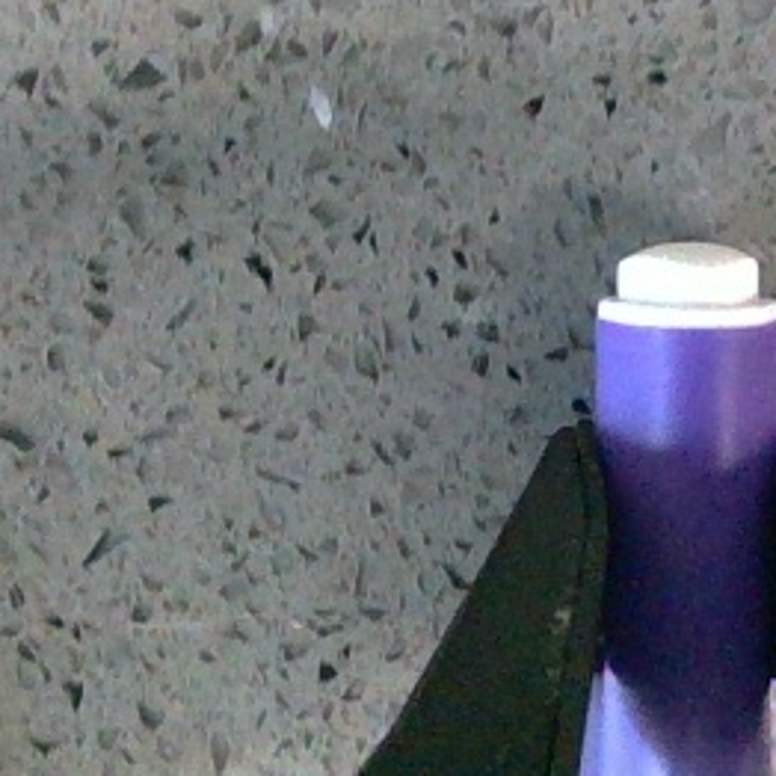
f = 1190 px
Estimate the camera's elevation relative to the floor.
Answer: The camera is at 0.109m.
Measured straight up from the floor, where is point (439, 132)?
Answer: It's 0.000m up.
